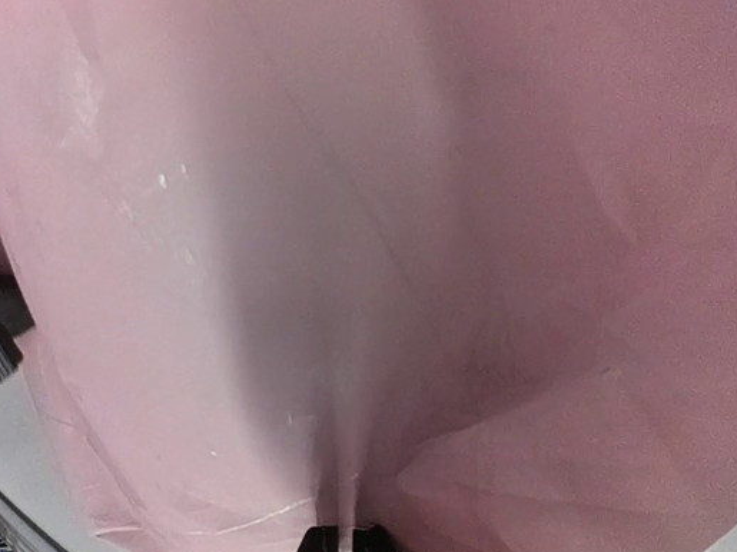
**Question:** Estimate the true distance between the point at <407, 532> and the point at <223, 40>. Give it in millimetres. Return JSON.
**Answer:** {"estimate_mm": 92}

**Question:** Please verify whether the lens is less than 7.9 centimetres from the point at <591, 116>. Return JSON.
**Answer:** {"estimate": true}

